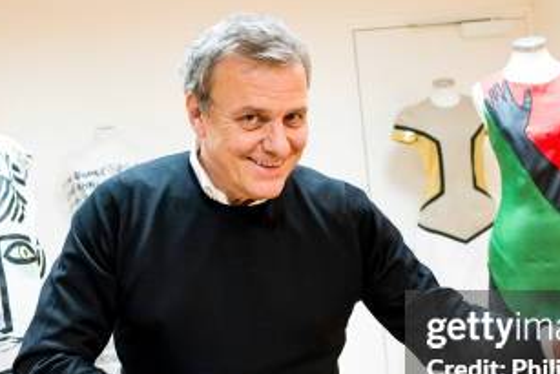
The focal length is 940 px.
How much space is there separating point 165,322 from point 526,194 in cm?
137

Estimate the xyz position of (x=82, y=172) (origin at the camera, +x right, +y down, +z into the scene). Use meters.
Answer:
(-0.77, -0.06, 3.69)

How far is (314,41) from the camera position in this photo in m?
4.07

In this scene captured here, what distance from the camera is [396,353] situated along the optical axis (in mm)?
4136

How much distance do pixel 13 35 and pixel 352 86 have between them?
143cm

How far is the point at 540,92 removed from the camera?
2540mm

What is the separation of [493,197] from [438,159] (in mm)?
414

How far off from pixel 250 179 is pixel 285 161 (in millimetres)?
60

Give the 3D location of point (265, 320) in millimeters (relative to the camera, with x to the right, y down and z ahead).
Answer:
(-22, 201, 1407)

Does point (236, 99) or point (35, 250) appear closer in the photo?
point (236, 99)

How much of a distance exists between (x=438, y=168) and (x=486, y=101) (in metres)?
1.19

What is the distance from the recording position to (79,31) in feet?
12.6

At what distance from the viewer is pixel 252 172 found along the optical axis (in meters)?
1.39

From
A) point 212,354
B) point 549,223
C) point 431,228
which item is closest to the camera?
point 212,354

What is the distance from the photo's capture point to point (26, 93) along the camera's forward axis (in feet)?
12.5

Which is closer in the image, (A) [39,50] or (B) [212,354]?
(B) [212,354]

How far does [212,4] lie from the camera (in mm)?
3984

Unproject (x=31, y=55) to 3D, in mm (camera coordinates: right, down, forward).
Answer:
(-993, -525, 3809)

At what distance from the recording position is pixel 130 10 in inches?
154

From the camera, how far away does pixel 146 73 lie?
3.92m

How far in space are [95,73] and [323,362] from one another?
8.72 ft

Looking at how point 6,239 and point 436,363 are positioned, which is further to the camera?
point 6,239

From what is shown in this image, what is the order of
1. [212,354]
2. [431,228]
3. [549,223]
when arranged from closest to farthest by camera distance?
[212,354], [549,223], [431,228]
